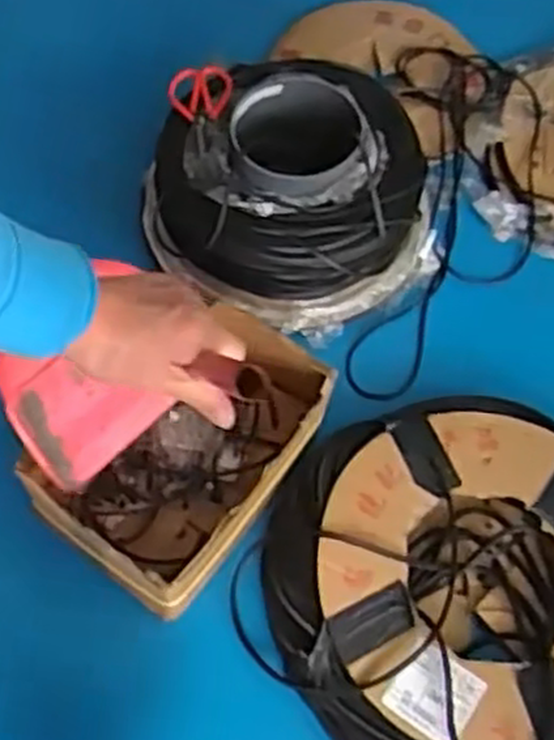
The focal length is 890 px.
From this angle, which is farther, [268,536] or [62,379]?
[268,536]

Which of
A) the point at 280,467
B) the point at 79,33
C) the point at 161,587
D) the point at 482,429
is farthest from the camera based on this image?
the point at 79,33

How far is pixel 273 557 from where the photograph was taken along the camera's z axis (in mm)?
1214

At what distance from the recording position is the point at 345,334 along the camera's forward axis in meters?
1.425

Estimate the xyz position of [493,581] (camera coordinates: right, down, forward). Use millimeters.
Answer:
(294, 292, 1270)

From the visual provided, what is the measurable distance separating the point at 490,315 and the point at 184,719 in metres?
0.776

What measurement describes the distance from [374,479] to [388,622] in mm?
194

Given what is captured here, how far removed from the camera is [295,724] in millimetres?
1150

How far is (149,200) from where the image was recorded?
144.4 cm

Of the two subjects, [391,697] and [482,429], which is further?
[482,429]

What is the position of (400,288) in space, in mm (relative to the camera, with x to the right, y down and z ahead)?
(193, -129, 1463)

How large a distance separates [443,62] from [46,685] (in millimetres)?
1254

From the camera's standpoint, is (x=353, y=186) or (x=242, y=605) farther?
(x=353, y=186)

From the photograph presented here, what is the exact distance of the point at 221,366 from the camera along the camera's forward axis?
1.595 feet

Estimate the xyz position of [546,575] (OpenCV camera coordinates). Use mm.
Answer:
(360, 279, 1253)

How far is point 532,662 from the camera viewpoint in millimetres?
1183

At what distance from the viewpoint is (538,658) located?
46.67 inches

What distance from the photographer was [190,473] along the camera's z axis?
1.222 m

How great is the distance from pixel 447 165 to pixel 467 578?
0.707m

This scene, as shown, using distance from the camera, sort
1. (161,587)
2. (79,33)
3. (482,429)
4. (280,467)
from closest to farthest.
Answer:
(161,587), (280,467), (482,429), (79,33)

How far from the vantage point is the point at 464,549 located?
127.3cm

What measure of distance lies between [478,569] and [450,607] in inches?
2.99

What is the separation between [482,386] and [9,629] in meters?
0.787
